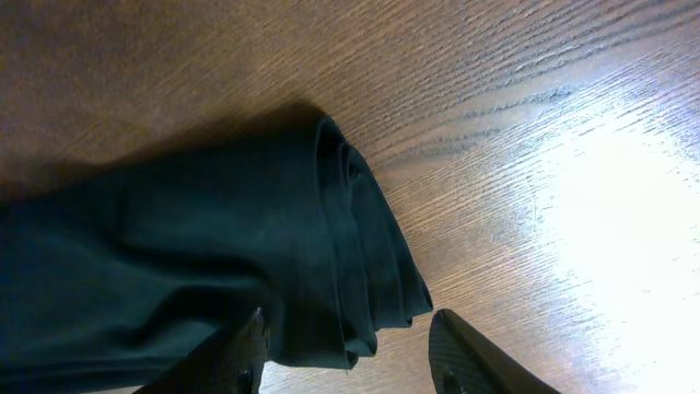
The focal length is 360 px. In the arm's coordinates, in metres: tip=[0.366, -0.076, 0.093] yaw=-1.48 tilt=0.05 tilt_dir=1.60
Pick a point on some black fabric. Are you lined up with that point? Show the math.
Black fabric: pixel (217, 231)
Where the gripper would land: (355, 196)
Gap right in the image ≈ -0.070 m
Gap up in the image ≈ -0.019 m
Image right, in the arm's axes = (cos(yaw), sin(yaw)) = (cos(-1.48), sin(-1.48)) = (0.091, -0.996)
Image up, in the arm's axes = (-sin(yaw), cos(yaw)) = (0.996, 0.091)
Move = gap right × image right + gap up × image up = -0.070 × (0.091, -0.996) + (-0.019) × (0.996, 0.091) = (-0.025, 0.068) m
Target = tip + move = (0.366, -0.076) + (-0.025, 0.068) = (0.341, -0.008) m
Length of the move = √((-0.025)² + 0.068²) = 0.072 m
Lined up (within 0.02 m)? 0.072 ≥ 0.02, so no
